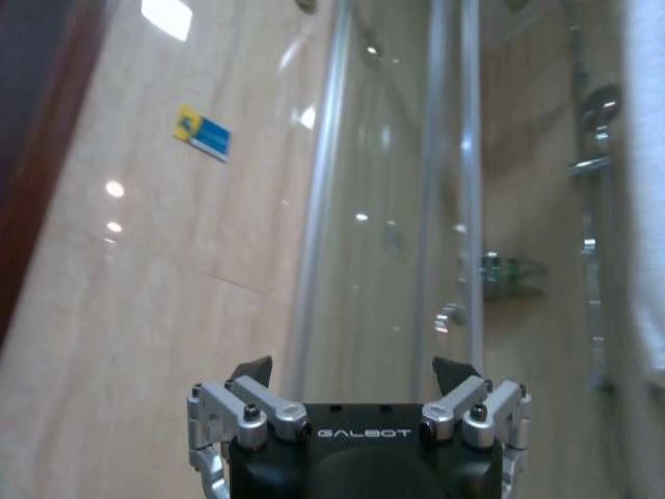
1. Give the depth of pixel 509,75 relative to the camera.
1444 millimetres.
2. How far is pixel 22,37 from where the picture was taken?
691 millimetres.
3. Camera-to-pixel 316,371 range?
803 millimetres.
4. What is the true 3D distance from pixel 316,371 to pixel 84,94?
641 millimetres.
5. Pixel 183,307 is how far from the camera?
712 millimetres.
6. I'd like the distance from the camera to pixel 84,94.
656 millimetres.
7. Could you work out the distance between pixel 509,75 and pixel 22,37?
1585 millimetres.
